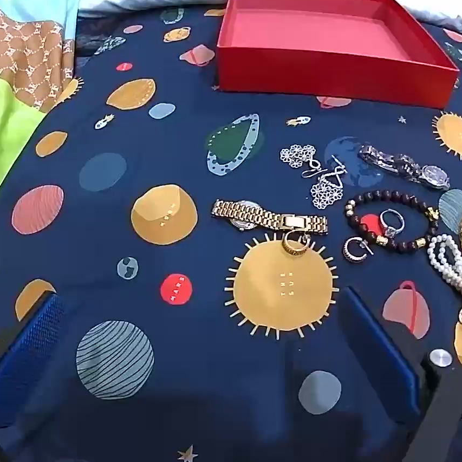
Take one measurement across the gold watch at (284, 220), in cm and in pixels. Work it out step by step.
True size ≈ 7.8 cm
Endpoints: (213, 207), (327, 229)
Apparent size = √((327 − 213)² + (229 − 207)²) = 116 px
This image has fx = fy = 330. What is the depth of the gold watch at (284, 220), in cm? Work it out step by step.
Depth = focal length × true size ÷ apparent size = 330 × 7.8 ÷ 116 = 22.2 cm
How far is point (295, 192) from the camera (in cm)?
23.0
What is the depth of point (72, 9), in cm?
45.0
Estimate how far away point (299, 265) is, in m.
0.20
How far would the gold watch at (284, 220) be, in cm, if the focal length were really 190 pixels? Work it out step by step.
Depth = focal length × true size ÷ apparent size = 190 × 7.8 ÷ 116 = 12.8 cm
